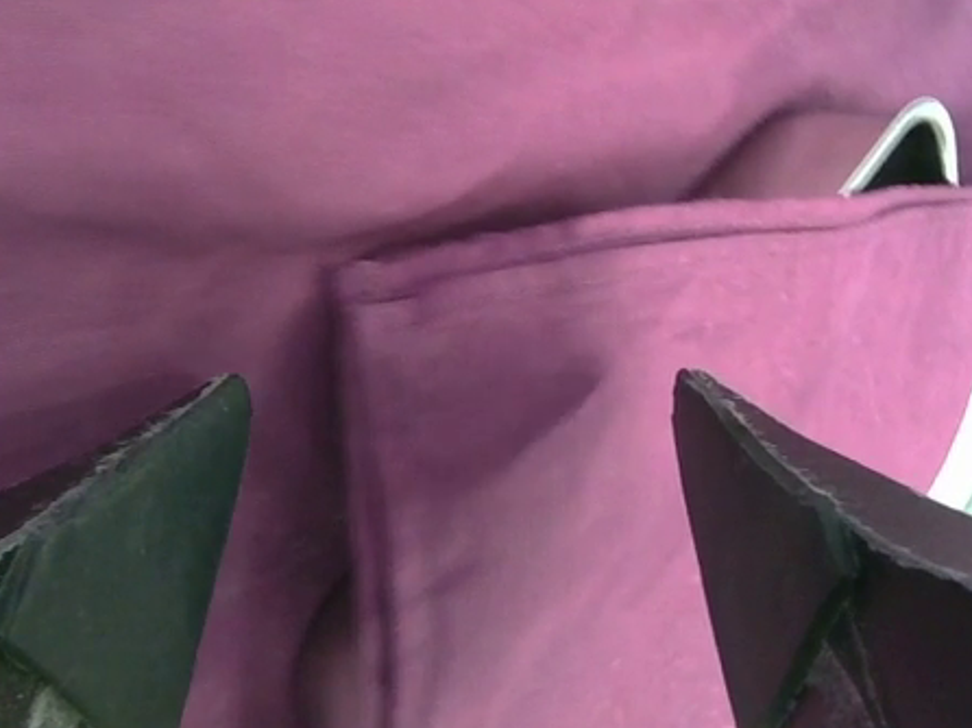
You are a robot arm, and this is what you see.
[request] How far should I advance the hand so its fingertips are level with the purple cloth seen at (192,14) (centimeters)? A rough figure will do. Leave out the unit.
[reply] 4
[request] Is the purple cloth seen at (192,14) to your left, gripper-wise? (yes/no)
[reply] Yes
